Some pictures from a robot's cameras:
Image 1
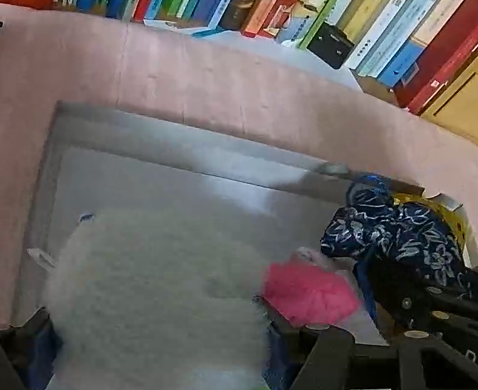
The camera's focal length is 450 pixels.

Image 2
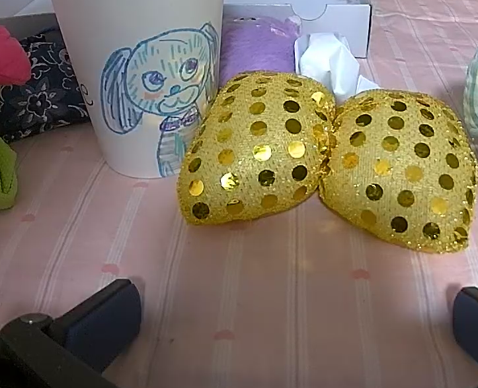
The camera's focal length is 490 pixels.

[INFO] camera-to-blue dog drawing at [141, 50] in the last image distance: 0.166 meters
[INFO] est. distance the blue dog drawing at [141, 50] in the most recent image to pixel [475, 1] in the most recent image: 0.353 meters
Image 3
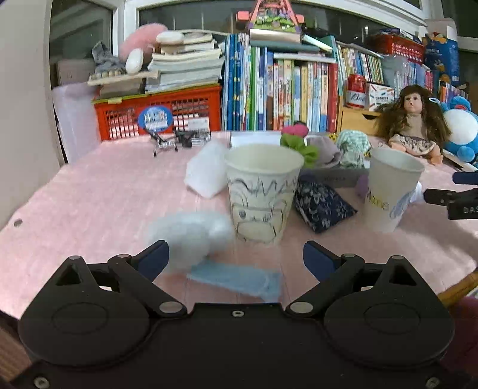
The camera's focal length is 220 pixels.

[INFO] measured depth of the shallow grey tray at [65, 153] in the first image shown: 0.221 meters
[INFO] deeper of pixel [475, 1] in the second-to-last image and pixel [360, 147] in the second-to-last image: pixel [475, 1] in the second-to-last image
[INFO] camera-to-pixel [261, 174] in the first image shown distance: 0.265 meters
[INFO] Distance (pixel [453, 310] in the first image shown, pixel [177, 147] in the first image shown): 0.160 meters
